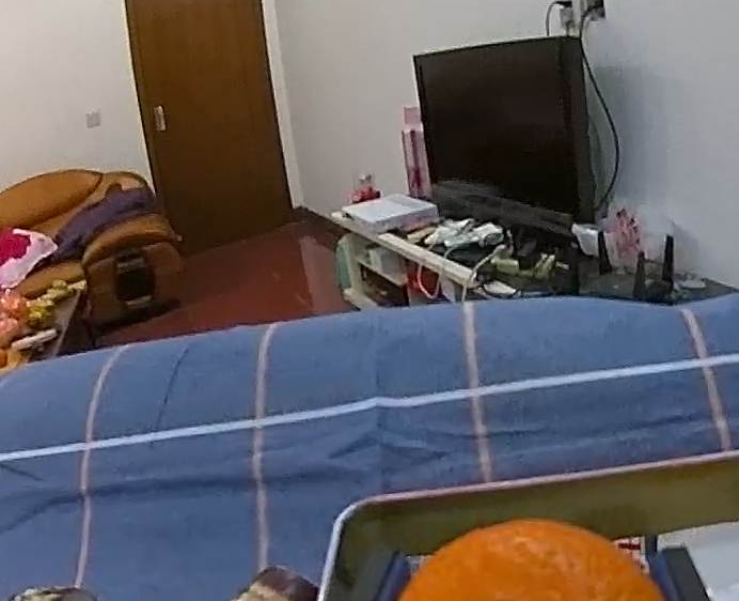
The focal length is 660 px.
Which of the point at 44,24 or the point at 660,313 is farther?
the point at 44,24

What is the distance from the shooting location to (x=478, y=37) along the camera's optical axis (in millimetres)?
1957

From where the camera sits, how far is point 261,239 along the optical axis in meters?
4.32

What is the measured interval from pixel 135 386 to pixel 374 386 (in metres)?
0.12

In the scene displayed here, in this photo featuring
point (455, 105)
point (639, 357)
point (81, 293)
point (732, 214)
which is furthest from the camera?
point (81, 293)

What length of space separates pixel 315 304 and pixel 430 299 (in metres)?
1.12

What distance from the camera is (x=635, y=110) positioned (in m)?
1.39

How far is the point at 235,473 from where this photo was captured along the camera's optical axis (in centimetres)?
25.5

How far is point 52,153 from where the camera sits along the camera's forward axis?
12.357ft

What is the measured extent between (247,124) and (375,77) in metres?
1.69

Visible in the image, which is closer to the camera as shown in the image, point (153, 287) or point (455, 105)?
point (455, 105)

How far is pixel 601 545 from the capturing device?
0.09 metres

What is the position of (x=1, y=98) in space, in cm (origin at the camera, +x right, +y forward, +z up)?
(-239.7, 355.9, 132.7)

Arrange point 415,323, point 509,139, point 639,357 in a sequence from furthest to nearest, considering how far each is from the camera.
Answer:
point 509,139 > point 415,323 > point 639,357

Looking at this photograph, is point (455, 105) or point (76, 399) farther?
point (455, 105)

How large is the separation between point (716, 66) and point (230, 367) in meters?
1.24

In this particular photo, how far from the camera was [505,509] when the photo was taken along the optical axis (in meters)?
0.19

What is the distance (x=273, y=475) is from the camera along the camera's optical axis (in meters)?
0.25

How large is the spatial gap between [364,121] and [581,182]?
5.756ft

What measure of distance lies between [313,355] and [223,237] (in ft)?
13.79

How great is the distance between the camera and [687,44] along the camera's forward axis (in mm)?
1195

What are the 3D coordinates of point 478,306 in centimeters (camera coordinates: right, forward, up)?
(4.7, 27.7, -0.2)

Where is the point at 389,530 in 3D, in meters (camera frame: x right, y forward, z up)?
(0.005, 0.199, -0.073)
